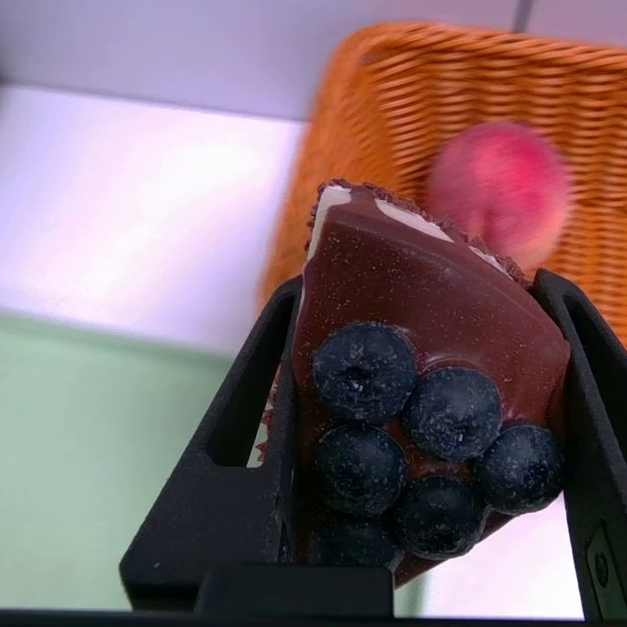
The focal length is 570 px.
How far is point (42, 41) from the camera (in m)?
0.344
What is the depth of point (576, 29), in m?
0.267
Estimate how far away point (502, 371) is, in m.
0.084
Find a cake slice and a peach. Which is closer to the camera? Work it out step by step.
Cake slice: pixel (431, 349), depth ~ 8.2 cm
Peach: pixel (496, 185), depth ~ 24.7 cm
Compare the depths: 8.2 < 24.7
Closer: cake slice
